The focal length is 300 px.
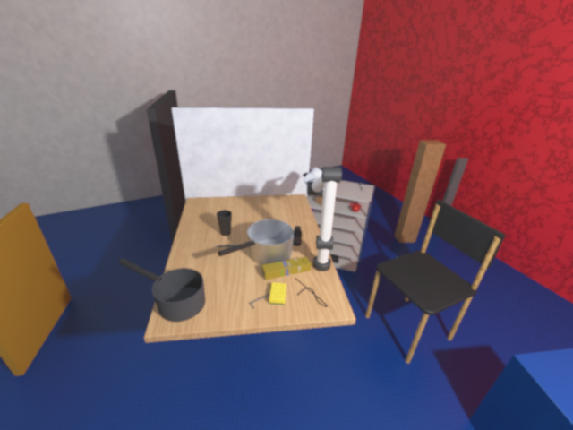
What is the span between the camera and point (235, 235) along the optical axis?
1.488 meters

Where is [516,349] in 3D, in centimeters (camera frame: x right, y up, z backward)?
(148.9, -87.4, -197.1)

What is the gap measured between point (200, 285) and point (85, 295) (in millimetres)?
1624

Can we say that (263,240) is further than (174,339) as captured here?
Yes

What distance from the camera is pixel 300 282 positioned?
121.7 centimetres

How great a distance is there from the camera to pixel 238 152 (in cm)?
170.0

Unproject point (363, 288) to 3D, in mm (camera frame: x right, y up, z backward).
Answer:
(610, -582, -2395)

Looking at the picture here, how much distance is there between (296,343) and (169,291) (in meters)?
1.093

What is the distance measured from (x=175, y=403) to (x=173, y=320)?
0.891 m

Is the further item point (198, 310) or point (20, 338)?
point (20, 338)

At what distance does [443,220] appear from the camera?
1.880 m

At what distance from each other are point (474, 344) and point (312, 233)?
1.418m

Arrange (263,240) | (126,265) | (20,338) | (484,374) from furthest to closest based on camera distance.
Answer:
(484,374) → (20,338) → (263,240) → (126,265)

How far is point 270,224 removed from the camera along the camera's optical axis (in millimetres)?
1418

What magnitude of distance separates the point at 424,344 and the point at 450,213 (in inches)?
34.23

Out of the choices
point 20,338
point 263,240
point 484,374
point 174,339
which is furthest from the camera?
point 484,374

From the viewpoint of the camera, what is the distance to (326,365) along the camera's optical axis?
1.828 meters

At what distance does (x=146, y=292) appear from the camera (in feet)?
7.479

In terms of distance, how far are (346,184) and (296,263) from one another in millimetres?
1336

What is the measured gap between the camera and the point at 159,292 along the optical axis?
1097 mm

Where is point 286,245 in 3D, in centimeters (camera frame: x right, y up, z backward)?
(-0.2, -12.9, -127.3)

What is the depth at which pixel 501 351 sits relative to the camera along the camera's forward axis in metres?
1.956
